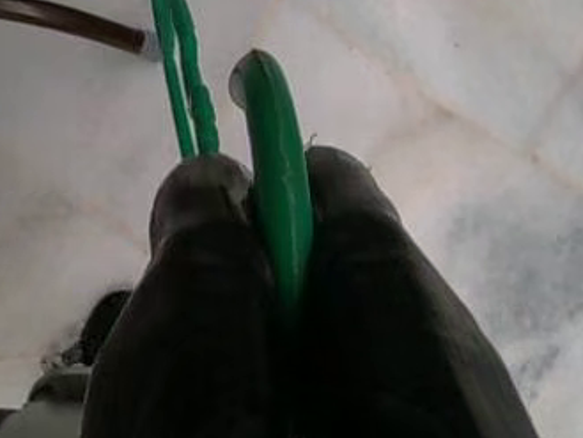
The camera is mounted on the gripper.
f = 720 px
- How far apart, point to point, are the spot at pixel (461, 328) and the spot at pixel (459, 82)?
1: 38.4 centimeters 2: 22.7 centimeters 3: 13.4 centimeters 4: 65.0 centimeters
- 4
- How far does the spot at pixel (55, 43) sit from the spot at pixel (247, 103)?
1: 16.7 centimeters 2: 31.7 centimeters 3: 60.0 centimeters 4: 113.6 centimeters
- 3
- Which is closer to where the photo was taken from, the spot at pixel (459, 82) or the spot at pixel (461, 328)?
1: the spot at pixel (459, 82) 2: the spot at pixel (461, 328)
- 2
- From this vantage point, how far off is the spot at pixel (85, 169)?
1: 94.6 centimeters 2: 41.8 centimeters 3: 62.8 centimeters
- 3
